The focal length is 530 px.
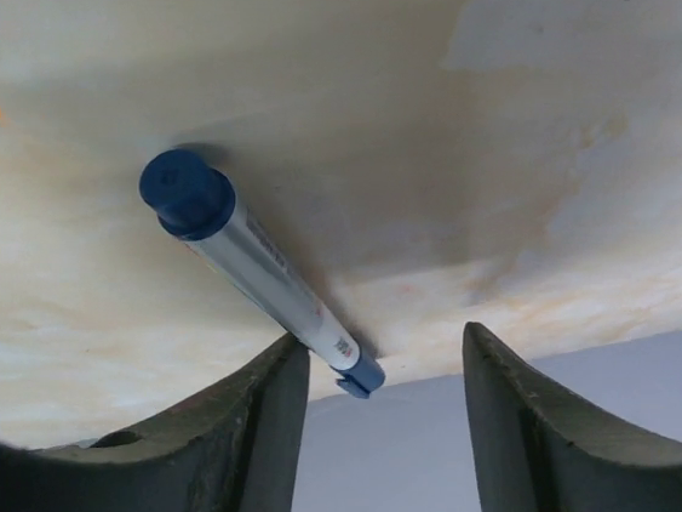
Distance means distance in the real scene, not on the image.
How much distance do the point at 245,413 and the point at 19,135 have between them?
47 millimetres

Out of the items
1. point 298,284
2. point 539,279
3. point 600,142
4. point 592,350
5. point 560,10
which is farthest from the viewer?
point 592,350

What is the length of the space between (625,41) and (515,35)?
0.050 ft

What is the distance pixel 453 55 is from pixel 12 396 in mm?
179

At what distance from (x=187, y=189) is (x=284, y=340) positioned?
0.188 ft

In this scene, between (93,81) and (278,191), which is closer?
(93,81)

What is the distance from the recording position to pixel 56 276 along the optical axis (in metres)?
0.10

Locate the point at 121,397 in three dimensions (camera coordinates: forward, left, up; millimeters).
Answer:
(198, 78, -51)

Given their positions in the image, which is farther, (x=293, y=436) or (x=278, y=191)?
(x=293, y=436)

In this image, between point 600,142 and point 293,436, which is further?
point 293,436

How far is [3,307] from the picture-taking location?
113 millimetres

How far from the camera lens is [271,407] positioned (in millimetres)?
94

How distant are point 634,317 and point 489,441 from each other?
0.14m

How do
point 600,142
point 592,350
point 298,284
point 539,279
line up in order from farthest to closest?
point 592,350, point 539,279, point 298,284, point 600,142

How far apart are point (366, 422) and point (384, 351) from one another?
0.13 metres

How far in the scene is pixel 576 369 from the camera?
286mm

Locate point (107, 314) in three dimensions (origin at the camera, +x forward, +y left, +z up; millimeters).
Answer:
(124, 52, -13)

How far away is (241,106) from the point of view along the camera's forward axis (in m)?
0.07

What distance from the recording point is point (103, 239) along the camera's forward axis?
9.2cm

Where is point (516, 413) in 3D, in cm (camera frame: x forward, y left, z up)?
(7.8, -2.7, -2.4)

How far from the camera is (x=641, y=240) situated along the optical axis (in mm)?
123

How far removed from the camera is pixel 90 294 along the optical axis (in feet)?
0.37

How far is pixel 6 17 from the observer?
5.2 centimetres
